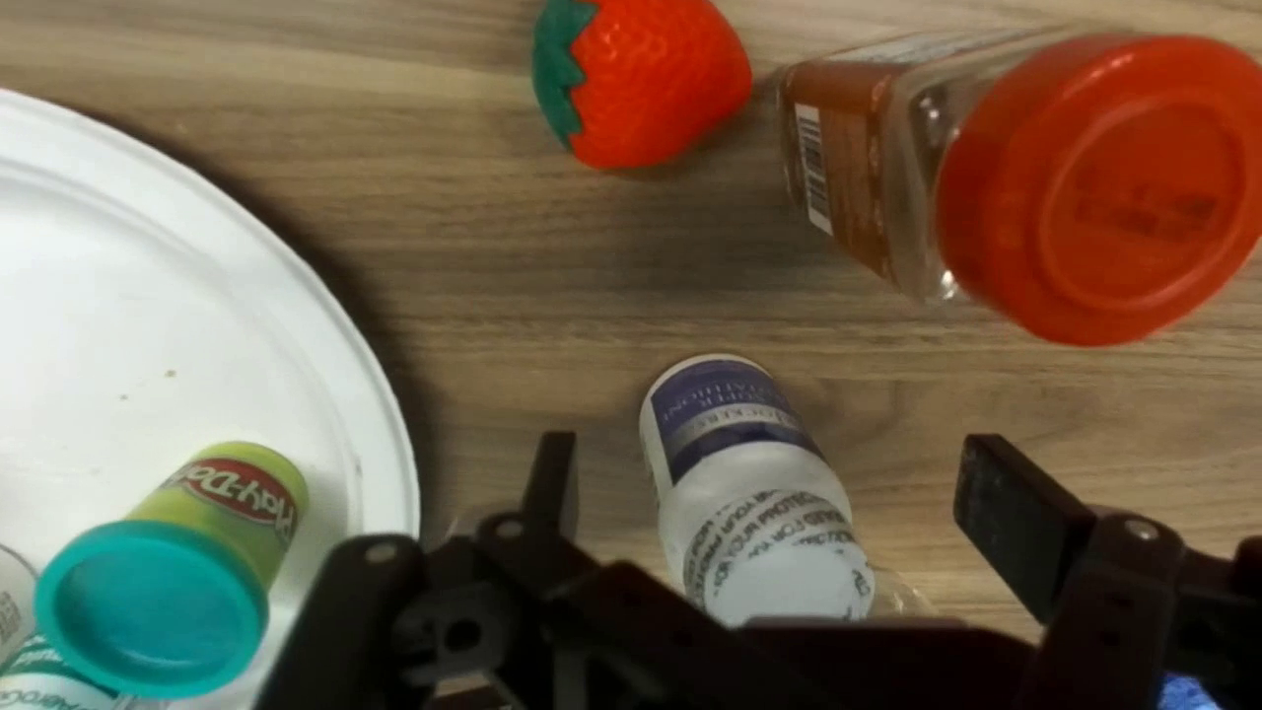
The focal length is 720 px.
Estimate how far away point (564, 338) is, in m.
0.216
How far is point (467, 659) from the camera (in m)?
0.114
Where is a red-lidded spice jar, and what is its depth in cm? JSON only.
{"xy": [1094, 187], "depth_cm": 9.8}
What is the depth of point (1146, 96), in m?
0.094
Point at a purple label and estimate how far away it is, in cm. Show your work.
Pixel: (735, 419)
Opposite edges: (658, 428), (789, 405)
Apparent span = sqrt((789 - 658)**2 + (428 - 405)**2) = 133 px
Physical span ~ 3.6 cm
Depth = focal length * physical span / apparent span = 720 * 3.6 / 133 = 19.5 cm
